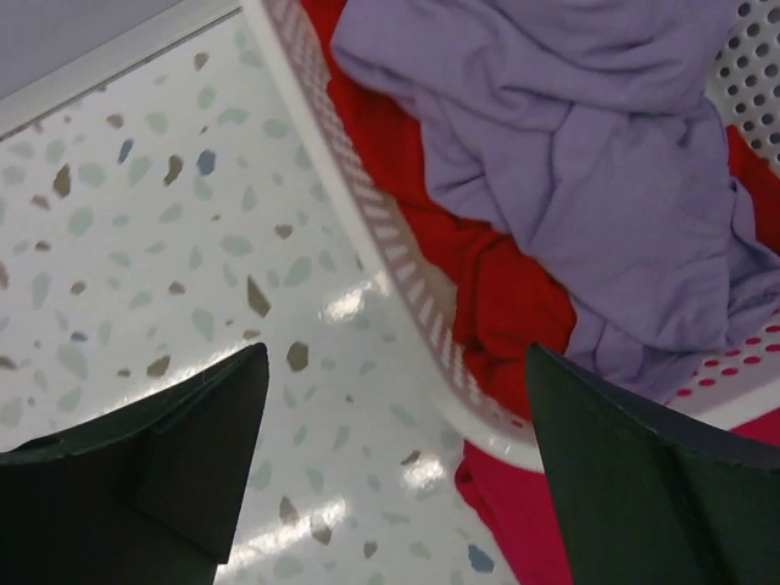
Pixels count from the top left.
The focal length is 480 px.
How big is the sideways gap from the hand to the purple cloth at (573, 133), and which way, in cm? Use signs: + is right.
+8.0
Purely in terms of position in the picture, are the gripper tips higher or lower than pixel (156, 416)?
Higher
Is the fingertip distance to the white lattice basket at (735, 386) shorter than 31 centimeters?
Yes
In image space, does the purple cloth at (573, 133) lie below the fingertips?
No
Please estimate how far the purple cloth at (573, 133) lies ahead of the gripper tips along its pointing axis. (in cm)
11.5
